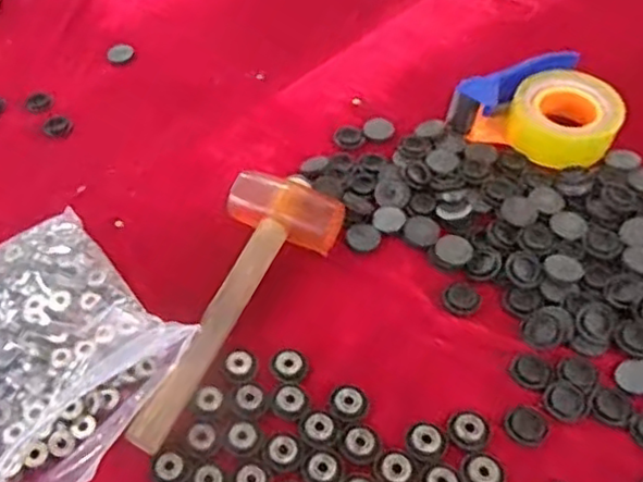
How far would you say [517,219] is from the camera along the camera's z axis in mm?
715

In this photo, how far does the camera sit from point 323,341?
2.085 ft

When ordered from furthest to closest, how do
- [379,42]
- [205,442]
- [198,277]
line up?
[379,42]
[198,277]
[205,442]

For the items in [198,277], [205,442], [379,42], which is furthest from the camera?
[379,42]

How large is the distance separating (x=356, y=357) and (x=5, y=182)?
0.436 metres

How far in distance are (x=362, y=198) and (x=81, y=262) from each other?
291mm

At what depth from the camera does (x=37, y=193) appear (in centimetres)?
73.3

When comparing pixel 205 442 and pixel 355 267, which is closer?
pixel 205 442

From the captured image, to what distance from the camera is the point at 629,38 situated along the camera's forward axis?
35.97 inches

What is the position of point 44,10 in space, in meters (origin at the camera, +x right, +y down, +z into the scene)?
(-0.384, -0.321, 0.921)

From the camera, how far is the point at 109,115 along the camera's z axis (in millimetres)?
812

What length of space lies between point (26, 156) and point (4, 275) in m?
0.206

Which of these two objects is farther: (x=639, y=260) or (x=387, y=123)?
(x=387, y=123)

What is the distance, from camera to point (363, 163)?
0.765 metres

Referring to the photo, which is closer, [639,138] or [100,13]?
[639,138]

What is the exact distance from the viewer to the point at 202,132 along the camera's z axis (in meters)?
0.796

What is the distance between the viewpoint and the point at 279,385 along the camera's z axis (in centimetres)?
59.9

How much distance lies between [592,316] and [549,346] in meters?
0.046

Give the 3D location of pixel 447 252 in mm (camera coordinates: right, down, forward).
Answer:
(117, 11, 685)

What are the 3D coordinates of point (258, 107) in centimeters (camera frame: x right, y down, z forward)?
(-7.6, -15.8, 82.2)

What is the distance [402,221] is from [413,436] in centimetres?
22.2

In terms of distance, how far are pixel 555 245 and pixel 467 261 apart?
3.43 inches

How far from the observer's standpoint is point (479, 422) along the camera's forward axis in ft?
1.927
